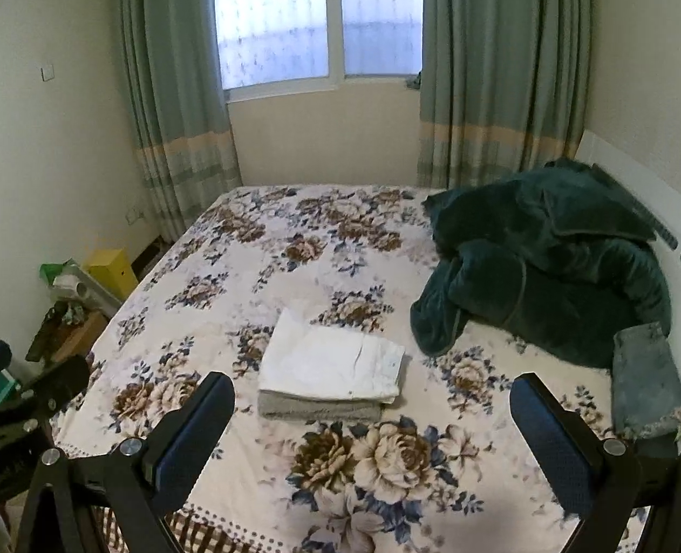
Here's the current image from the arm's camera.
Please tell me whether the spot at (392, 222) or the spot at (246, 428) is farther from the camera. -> The spot at (392, 222)
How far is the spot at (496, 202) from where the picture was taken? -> Roughly 813 mm
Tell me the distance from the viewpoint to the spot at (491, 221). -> Roughly 815 mm
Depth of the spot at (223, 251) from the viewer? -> Roughly 1275 mm
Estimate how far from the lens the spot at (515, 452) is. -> Roughly 585 mm
